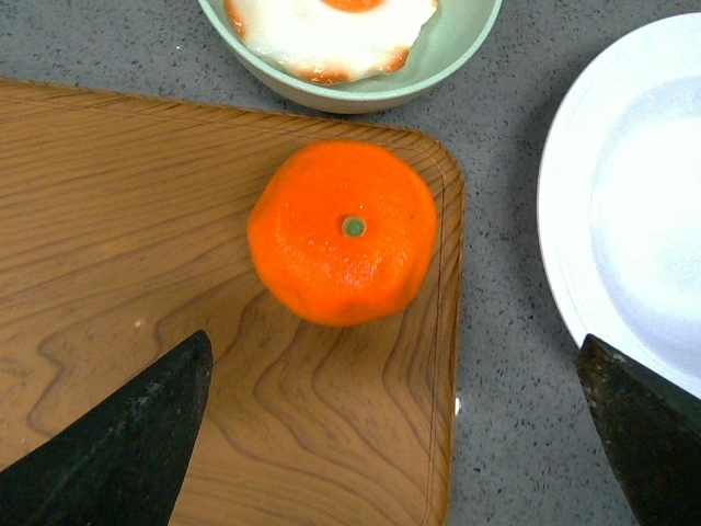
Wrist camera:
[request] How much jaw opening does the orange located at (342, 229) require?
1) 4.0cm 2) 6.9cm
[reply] 2
